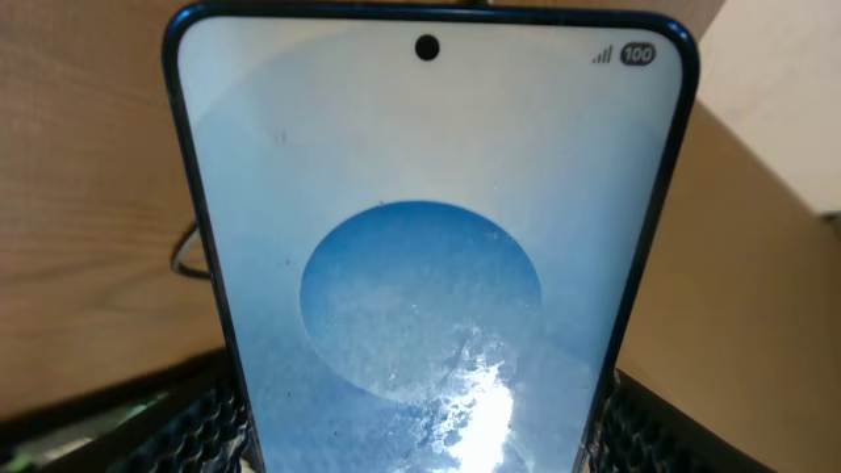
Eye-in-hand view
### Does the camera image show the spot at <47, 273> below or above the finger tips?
In the camera image, the spot at <47, 273> is above the finger tips.

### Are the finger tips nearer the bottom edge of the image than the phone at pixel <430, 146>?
Yes.

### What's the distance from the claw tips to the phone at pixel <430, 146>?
From the end effector fingertips to the phone at pixel <430, 146> it is 5.6 cm.

